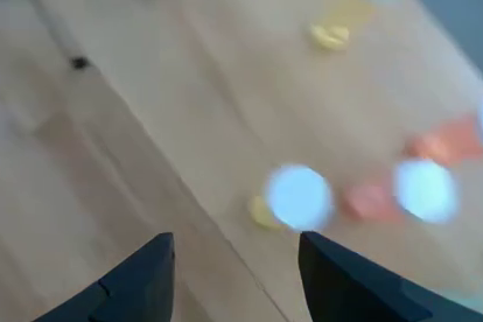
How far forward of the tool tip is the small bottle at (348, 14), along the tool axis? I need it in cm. about 12.8 cm
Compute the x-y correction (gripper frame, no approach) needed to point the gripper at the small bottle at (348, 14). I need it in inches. 2.6 in to the right; 2.7 in up
